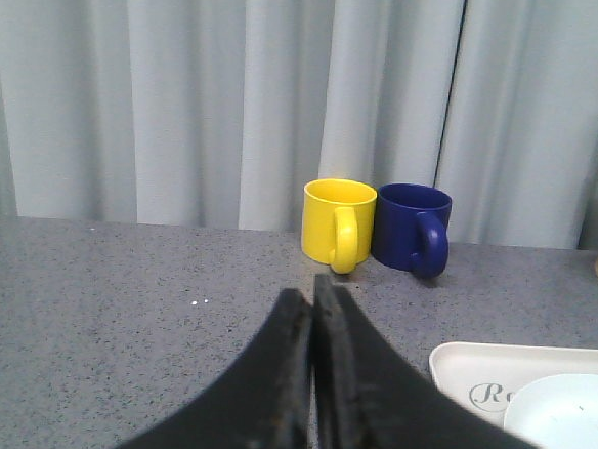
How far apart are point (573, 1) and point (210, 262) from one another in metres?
0.515

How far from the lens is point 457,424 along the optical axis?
6.5cm

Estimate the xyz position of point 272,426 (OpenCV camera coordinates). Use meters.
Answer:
(-0.003, 0.025, 0.064)

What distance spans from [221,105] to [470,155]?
325 mm

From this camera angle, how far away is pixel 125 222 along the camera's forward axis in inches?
27.13

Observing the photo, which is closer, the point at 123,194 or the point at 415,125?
the point at 415,125

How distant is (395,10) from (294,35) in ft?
0.405

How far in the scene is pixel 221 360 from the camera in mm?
433

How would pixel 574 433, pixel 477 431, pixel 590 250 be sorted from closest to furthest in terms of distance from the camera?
pixel 477 431 < pixel 574 433 < pixel 590 250

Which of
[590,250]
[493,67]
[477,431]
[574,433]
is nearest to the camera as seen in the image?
[477,431]

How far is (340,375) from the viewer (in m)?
0.086

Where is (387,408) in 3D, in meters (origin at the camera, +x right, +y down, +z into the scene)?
(0.012, 0.025, 0.069)

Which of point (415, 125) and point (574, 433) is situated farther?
point (415, 125)

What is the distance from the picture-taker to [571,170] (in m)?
0.639

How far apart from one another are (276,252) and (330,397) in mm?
532

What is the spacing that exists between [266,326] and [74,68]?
62.7 centimetres

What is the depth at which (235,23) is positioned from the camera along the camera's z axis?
605mm

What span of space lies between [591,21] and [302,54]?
33.7 cm

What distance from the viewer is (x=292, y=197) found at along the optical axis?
2.243 feet

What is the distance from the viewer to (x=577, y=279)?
23.81 inches

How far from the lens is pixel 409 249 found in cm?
58.5

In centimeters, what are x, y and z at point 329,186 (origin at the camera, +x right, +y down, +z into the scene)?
(3.9, -4.9, 64.2)
